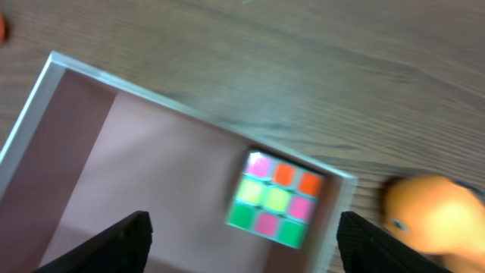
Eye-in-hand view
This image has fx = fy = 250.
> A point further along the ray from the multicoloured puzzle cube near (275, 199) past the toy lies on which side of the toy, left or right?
right
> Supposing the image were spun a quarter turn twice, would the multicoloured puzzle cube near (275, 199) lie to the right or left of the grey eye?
right
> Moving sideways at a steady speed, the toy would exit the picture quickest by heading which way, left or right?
right
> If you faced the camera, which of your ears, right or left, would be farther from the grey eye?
right
